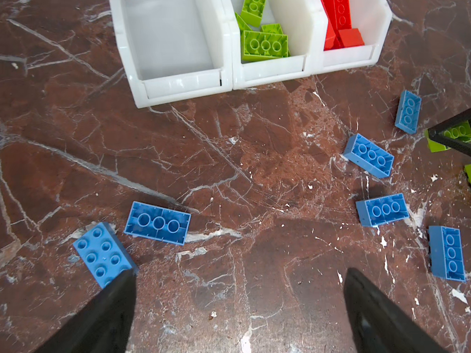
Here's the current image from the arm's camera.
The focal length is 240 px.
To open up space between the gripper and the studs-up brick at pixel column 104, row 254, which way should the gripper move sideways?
right
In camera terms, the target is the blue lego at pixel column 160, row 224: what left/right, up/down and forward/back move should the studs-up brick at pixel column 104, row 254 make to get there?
right by 5.1 cm; up by 2.3 cm; forward by 2.2 cm
